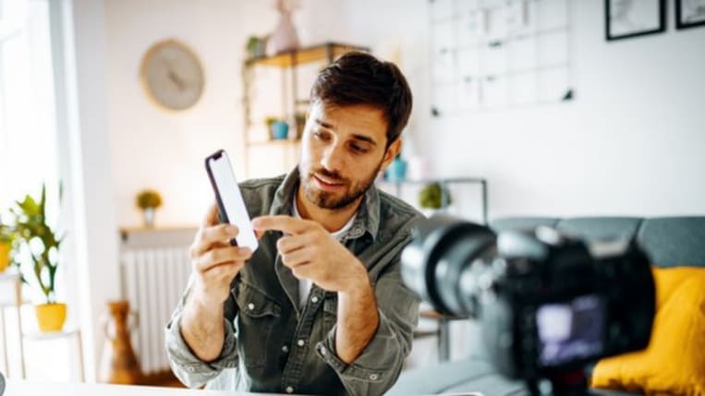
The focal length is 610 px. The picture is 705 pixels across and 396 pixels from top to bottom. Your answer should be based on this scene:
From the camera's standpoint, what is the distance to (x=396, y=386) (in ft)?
6.20

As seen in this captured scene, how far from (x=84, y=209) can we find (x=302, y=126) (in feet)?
3.79

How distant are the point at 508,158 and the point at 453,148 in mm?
298

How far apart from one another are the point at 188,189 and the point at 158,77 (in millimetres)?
638

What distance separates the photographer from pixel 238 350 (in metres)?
1.21

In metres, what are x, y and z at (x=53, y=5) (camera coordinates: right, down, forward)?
(-1.39, -0.90, 2.82)

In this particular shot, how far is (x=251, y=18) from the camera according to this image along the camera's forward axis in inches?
145

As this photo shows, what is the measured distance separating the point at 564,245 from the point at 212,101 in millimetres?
3258

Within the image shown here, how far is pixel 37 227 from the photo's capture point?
2.50 m

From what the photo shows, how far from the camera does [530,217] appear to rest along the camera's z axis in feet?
7.41

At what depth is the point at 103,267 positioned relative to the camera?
9.59 ft

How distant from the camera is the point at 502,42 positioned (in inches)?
104

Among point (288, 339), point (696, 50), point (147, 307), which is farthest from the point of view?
point (147, 307)

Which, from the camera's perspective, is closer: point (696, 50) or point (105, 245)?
point (696, 50)

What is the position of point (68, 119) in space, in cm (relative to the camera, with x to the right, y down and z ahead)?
(-134, -37, 287)

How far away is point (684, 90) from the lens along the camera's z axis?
2154 millimetres

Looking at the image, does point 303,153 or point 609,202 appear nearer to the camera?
point 303,153

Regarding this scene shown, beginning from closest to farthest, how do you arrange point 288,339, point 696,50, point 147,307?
point 288,339 → point 696,50 → point 147,307

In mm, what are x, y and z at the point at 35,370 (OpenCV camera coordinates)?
(-1614, 880, 3090)

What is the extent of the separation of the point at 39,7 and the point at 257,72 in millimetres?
1234

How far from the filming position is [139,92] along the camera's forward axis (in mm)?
3236

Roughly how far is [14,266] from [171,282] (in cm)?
78

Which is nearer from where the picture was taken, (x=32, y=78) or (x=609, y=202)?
(x=609, y=202)
